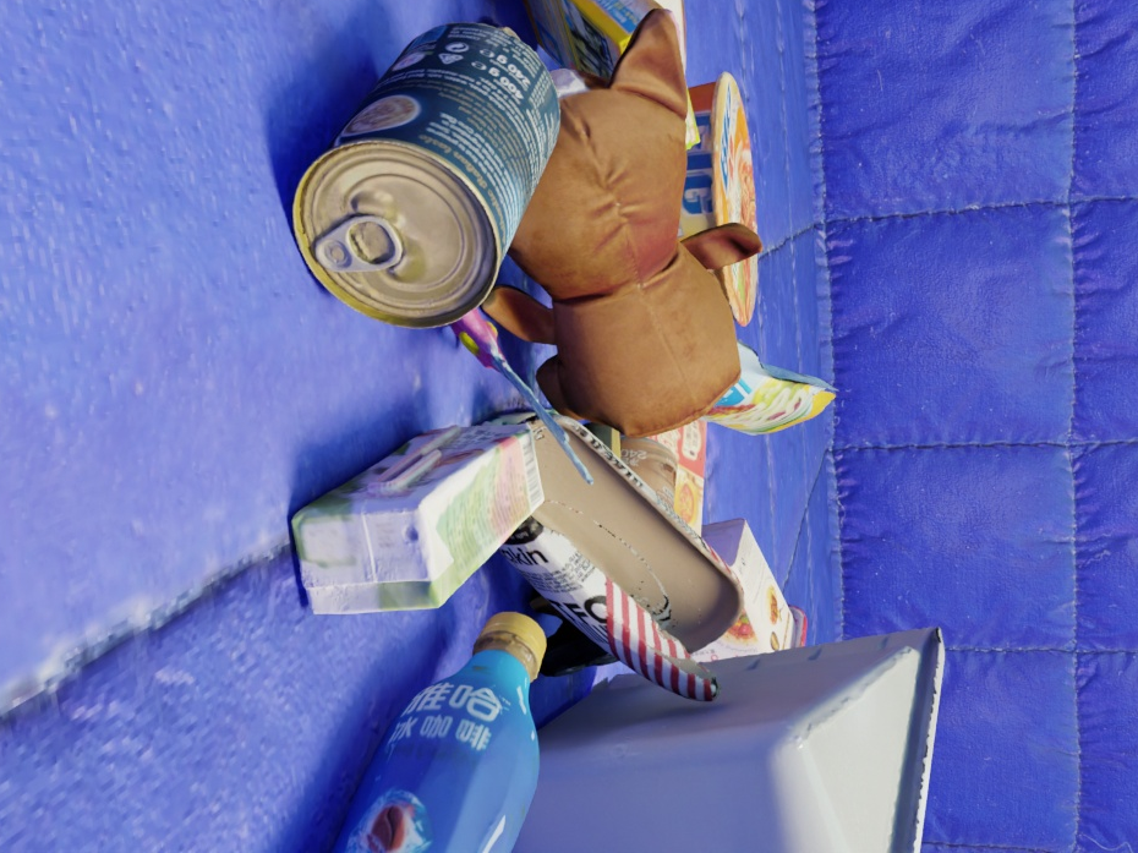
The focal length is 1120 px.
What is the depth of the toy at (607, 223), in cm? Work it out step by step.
Edge pixels: (674, 23), (539, 386)
Actual size across the view ≈ 19.2 cm
Size in the image = √((674 - 539)² + (386 - 23)²) = 387 px
Depth = focal length × actual size / size in the image = 1120 × 19.2 / 387 = 55.6 cm
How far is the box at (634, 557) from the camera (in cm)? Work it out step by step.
Edge pixels: (496, 419), (703, 646)
Actual size across the view ≈ 15.3 cm
Size in the image = √((703 - 496)² + (646 - 419)²) = 307 px
Depth = focal length × actual size / size in the image = 1120 × 15.3 / 307 = 55.8 cm
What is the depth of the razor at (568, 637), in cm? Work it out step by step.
Edge pixels: (585, 423), (575, 673)
Actual size across the view ≈ 14.5 cm
Size in the image = √((585 - 575)² + (673 - 423)²) = 250 px
Depth = focal length × actual size / size in the image = 1120 × 14.5 / 250 = 65.0 cm
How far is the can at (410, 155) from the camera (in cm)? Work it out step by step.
Edge pixels: (539, 57), (342, 302)
Actual size across the view ≈ 12.0 cm
Size in the image = √((539 - 342)² + (302 - 57)²) = 314 px
Depth = focal length × actual size / size in the image = 1120 × 12.0 / 314 = 42.8 cm
